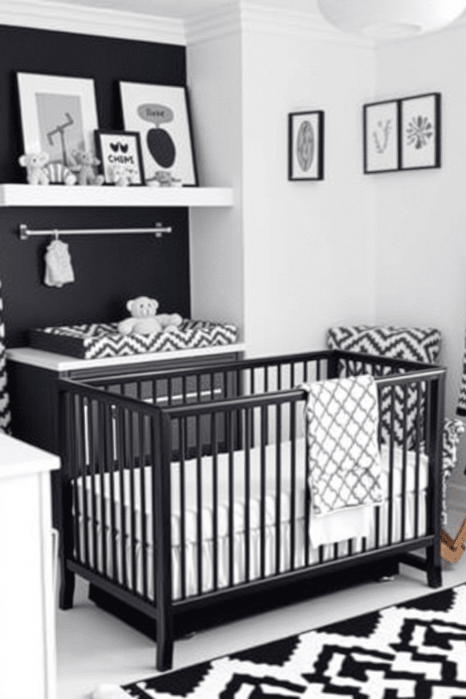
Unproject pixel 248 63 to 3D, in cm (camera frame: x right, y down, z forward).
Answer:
(7, -119, 431)

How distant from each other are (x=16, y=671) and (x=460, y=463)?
2698mm

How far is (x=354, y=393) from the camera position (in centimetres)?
318

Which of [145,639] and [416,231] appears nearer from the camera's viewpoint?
[145,639]

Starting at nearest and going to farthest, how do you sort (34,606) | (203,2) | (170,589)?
(34,606), (170,589), (203,2)

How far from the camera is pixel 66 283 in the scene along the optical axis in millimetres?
4316

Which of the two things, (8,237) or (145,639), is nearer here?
(145,639)

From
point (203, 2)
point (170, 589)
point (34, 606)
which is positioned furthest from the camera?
point (203, 2)

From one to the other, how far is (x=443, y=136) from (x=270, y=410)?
137cm

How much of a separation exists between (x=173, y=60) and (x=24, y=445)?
2.68 meters

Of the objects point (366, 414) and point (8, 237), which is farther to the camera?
point (8, 237)

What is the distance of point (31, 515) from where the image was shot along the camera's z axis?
2.18 metres

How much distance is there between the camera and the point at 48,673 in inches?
88.4

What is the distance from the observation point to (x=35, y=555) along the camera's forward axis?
2.20m

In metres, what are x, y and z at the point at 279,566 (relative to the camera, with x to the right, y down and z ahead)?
(0.14, 0.66, 3.15)

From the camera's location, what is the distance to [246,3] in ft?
13.7

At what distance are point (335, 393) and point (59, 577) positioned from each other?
120 centimetres

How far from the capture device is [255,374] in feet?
14.4

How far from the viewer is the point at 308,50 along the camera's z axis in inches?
177

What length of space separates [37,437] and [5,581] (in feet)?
6.31

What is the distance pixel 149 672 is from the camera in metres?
2.88

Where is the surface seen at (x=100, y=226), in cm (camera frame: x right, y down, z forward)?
(-56, -52, 443)

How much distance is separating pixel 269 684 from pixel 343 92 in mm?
2778
